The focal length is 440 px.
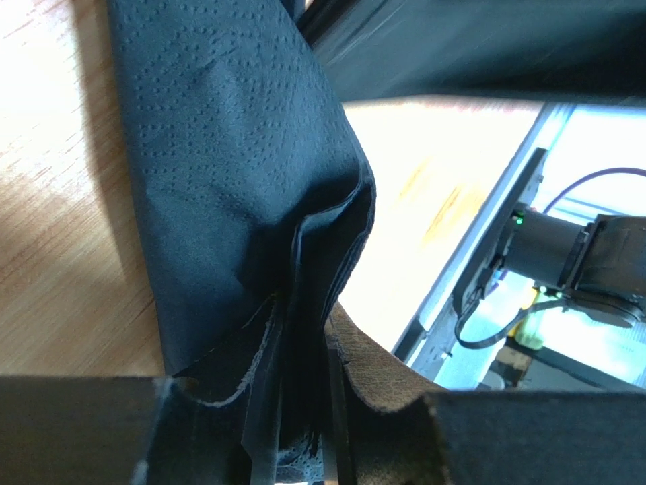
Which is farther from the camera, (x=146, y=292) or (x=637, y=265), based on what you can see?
(x=637, y=265)

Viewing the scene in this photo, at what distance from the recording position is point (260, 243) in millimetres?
114

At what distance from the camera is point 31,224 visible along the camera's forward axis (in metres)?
0.078

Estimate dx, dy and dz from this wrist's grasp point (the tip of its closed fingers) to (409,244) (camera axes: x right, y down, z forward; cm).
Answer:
(5.7, -1.9, 10.2)

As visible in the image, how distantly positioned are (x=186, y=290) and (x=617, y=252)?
0.371 meters

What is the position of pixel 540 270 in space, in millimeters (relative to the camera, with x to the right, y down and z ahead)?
(197, 25, 405)

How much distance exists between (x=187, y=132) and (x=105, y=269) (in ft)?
0.117

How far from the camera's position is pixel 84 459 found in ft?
0.094

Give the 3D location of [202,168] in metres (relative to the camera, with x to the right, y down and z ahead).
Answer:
(-0.026, -0.016, 0.094)

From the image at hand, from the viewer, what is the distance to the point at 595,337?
13.069ft

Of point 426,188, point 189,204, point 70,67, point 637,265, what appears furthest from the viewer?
point 637,265

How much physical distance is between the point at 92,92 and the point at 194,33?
0.022 m

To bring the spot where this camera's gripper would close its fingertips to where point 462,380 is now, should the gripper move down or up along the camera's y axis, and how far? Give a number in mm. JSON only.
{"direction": "down", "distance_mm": 169}

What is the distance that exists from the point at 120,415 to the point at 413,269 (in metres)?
0.255

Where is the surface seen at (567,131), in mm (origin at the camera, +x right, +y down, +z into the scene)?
(308, -140, 563)

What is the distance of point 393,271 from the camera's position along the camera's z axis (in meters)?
0.246

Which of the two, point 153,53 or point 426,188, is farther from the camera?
point 426,188

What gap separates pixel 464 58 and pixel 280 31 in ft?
0.122

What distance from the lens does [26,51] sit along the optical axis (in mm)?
68

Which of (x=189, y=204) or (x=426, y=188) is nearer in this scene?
(x=189, y=204)

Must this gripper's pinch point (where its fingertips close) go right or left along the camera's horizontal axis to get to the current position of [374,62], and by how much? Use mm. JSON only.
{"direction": "right", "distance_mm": 18}

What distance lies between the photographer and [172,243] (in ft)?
0.321

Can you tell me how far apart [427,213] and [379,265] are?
5.4 centimetres

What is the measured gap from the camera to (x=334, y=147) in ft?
0.357

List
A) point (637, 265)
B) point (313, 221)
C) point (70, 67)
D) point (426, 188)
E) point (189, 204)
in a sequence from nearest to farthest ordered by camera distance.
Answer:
point (70, 67), point (189, 204), point (313, 221), point (426, 188), point (637, 265)

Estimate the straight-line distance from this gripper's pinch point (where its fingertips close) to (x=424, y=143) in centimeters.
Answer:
11.2

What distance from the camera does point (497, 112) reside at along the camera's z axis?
0.987 ft
